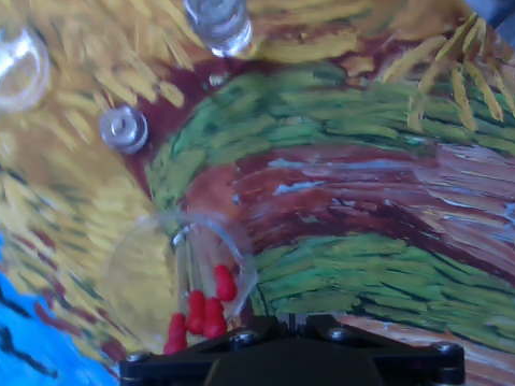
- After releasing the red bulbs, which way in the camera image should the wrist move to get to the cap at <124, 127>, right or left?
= left
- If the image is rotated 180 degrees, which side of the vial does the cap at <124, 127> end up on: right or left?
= right
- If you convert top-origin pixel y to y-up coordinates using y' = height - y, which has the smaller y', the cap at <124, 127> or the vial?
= the cap
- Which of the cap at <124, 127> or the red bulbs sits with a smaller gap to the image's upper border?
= the cap
